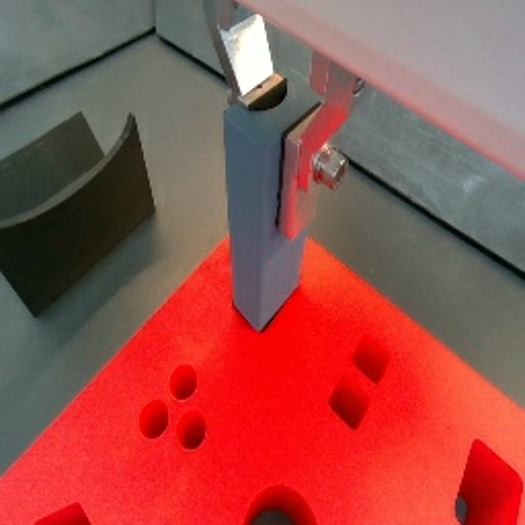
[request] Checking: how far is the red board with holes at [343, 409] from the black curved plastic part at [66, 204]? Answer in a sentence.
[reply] The real-world distance between the red board with holes at [343, 409] and the black curved plastic part at [66, 204] is approximately 0.213 m.
